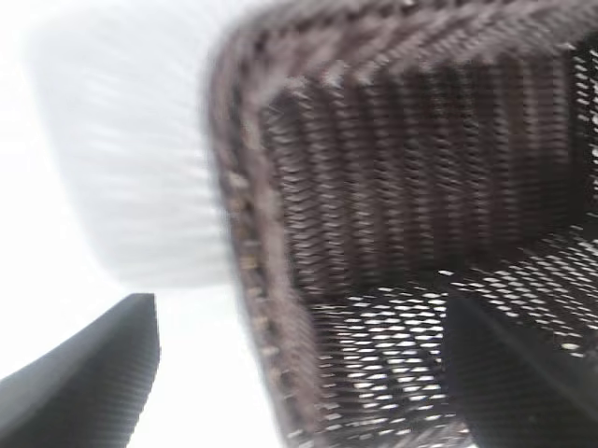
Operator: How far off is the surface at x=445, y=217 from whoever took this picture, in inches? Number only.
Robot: 11.8
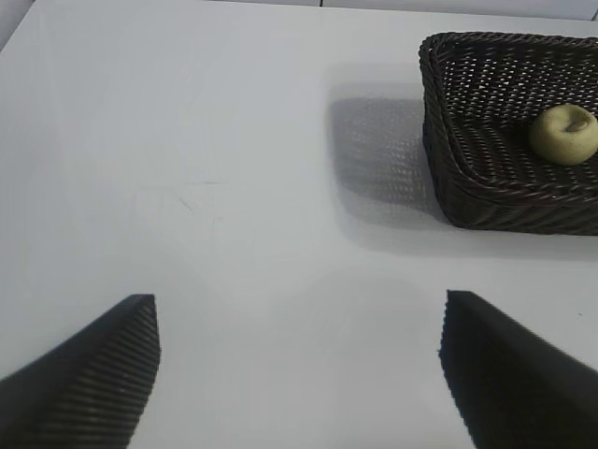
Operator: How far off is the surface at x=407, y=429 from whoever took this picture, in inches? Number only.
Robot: 12.3
